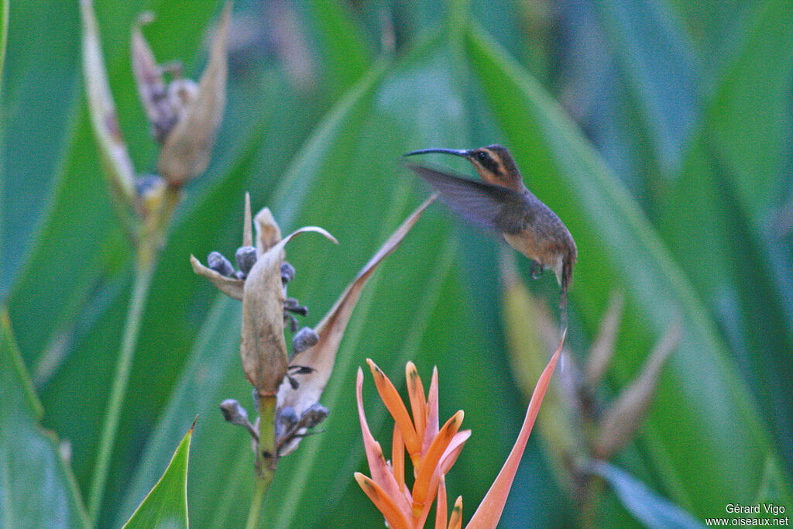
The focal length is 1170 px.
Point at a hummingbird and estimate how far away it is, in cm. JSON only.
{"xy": [507, 210], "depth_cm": 39.2}
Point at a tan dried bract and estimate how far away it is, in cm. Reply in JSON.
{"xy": [333, 334], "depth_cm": 39.6}
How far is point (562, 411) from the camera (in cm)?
61.2
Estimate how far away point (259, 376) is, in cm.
37.0
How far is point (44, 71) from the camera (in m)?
0.68
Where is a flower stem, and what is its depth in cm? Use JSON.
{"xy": [121, 374], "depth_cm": 49.7}
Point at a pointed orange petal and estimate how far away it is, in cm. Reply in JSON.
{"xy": [377, 456], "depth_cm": 35.1}
